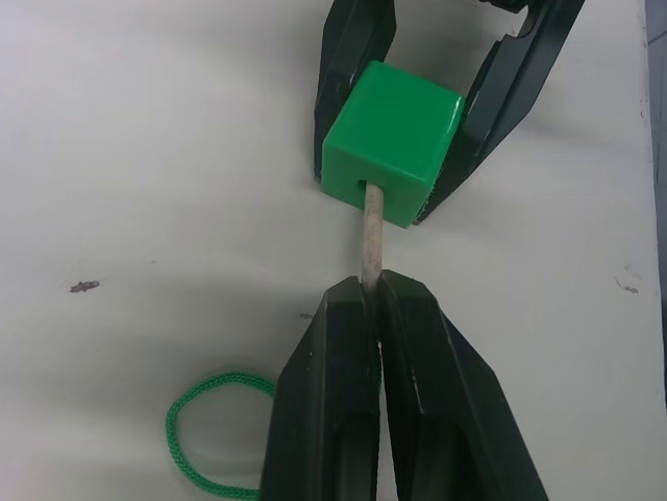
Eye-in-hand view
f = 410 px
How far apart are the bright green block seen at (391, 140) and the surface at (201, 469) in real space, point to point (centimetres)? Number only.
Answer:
9.2
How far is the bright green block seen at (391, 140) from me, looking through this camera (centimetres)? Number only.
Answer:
10.4
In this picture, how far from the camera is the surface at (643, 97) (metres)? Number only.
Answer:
0.153
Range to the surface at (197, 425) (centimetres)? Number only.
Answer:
9.9
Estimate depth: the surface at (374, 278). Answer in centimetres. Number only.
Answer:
9.8
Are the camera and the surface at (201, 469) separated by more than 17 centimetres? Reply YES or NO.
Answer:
NO.
